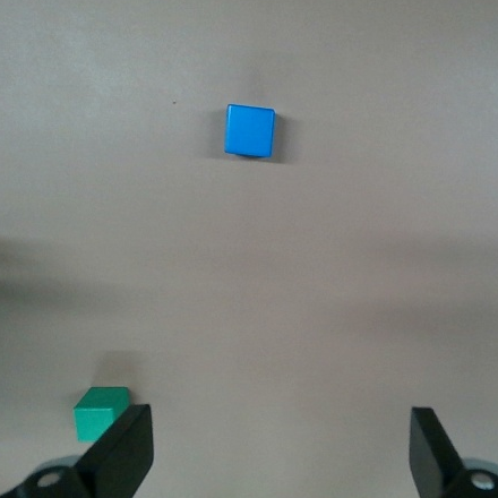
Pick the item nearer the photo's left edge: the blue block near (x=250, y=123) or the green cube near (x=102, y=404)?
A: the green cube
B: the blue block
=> A: the green cube
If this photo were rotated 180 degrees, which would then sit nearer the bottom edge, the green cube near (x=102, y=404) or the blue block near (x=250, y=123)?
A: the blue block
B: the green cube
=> A: the blue block
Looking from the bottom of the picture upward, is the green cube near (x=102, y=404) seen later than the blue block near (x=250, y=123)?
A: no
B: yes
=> A: no
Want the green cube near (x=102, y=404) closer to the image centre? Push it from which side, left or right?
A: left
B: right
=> A: left
